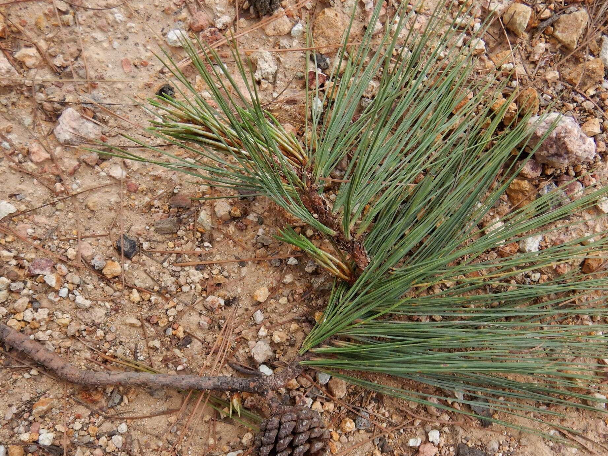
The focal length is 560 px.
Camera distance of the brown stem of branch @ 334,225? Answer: 13.1 in
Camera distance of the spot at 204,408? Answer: 14.2 in
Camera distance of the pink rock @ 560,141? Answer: 15.5 in
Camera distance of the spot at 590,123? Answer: 16.5 in
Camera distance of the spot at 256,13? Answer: 16.0 in
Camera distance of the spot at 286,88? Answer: 15.8 in
